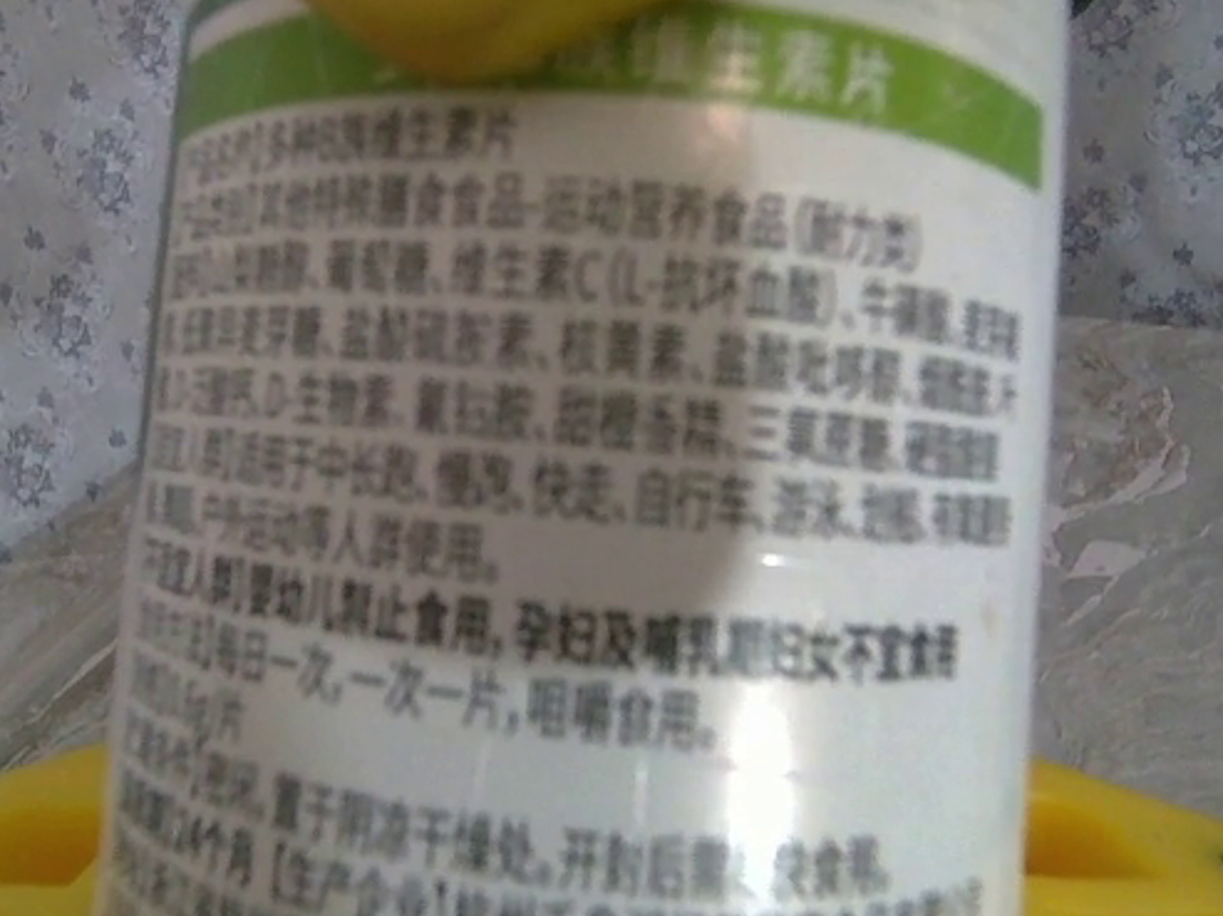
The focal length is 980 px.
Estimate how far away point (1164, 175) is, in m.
0.591
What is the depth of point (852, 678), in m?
0.044
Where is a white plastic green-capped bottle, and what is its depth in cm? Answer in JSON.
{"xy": [584, 562], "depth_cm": 4.3}
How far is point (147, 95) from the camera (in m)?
0.582
